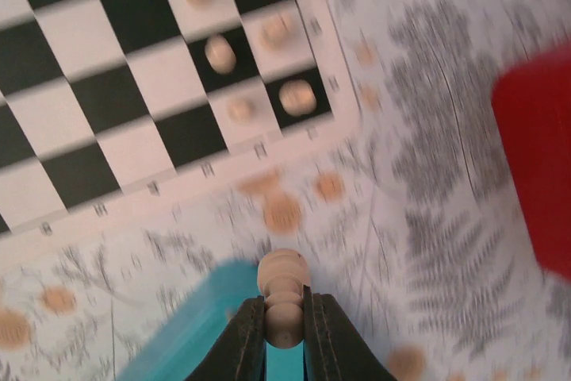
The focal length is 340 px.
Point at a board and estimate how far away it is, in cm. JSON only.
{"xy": [93, 134], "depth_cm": 21.1}
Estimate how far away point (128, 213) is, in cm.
22.5
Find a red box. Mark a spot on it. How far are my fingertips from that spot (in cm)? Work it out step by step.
Where the fingertips would meet: at (290, 314), depth ≈ 9.5 cm
Red box: at (555, 94), depth ≈ 20.0 cm
Forward = object depth − fingertip depth = 20.0 − 9.5 = 10.5 cm
Right of the fingertips ≈ 16.0 cm
Down from the fingertips ≈ -9.2 cm
Total distance = √(forward² + right² + down²) = √(10.5² + 16.0² + (-9.2)²) = 21.2 cm
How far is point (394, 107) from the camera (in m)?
0.24
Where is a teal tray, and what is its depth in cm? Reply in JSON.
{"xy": [166, 361], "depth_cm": 25.1}
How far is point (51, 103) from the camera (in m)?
0.20
